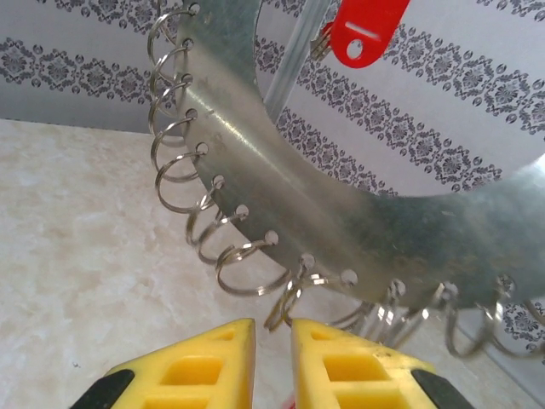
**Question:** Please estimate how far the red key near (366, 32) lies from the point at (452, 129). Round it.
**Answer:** The estimated distance from the point at (452, 129) to the red key near (366, 32) is 56 cm.

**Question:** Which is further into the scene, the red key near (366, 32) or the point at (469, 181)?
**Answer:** Of the red key near (366, 32) and the point at (469, 181), the camera is farther from the point at (469, 181).

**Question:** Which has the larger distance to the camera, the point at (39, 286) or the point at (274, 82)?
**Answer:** When the point at (39, 286) and the point at (274, 82) are compared by camera distance, the farther is the point at (274, 82).

